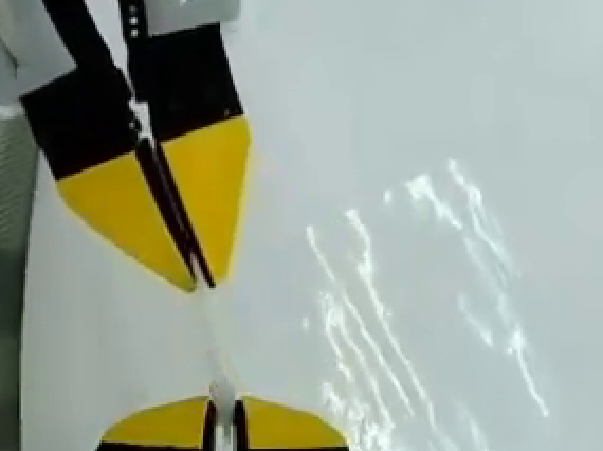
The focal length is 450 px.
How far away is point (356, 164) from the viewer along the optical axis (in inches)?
10.12

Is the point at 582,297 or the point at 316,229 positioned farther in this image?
the point at 582,297

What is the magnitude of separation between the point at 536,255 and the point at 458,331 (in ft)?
0.29

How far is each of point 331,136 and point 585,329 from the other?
0.714ft

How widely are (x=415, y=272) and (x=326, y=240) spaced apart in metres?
0.05

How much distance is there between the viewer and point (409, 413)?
0.666ft

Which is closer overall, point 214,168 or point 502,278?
point 214,168

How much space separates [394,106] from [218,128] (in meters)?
0.21

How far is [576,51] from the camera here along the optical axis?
0.42 metres

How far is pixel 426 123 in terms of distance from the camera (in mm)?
288

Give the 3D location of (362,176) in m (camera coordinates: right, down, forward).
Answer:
(0.036, -0.027, 0.254)

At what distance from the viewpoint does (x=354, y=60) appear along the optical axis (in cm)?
29.8

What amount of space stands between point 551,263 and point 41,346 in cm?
30.1

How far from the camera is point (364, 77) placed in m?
0.29

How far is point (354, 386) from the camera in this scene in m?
0.20

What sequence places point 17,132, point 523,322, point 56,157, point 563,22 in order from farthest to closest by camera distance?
point 563,22, point 523,322, point 17,132, point 56,157

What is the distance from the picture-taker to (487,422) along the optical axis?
0.692 ft

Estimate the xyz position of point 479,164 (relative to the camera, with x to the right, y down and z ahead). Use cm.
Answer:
(12.3, -3.9, 28.6)

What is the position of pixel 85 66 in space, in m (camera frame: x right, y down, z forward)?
(-0.044, -0.033, 0.080)

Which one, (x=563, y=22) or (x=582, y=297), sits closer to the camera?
(x=582, y=297)

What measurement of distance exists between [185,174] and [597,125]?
422mm

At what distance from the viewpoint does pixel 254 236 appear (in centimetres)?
22.1

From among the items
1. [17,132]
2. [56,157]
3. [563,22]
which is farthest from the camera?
[563,22]
